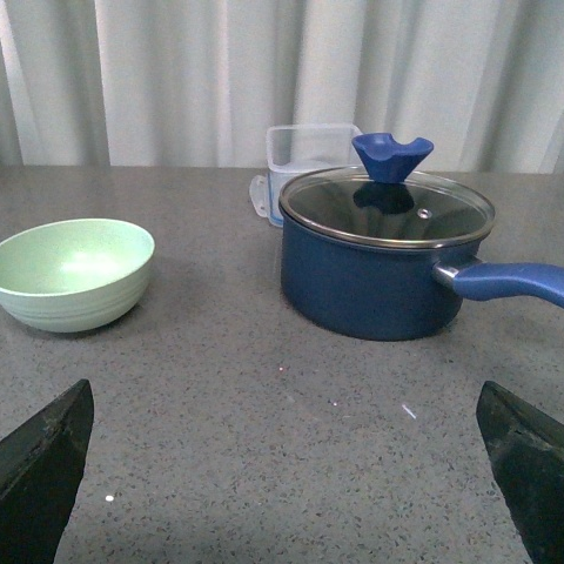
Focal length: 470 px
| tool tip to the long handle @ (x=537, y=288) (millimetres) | 232 |
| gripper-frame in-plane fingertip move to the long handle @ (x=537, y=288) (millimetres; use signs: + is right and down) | 162, 63 |
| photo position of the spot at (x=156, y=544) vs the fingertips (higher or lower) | lower |
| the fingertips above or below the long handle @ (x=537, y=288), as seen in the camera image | below |
